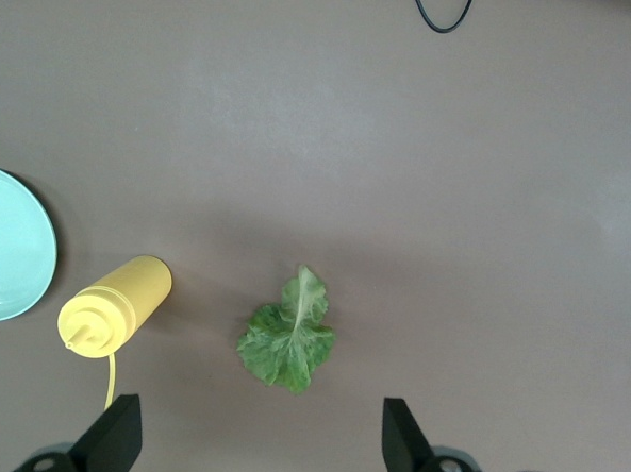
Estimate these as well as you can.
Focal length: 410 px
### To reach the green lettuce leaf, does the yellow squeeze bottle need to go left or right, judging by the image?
right

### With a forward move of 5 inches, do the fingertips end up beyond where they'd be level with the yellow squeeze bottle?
no

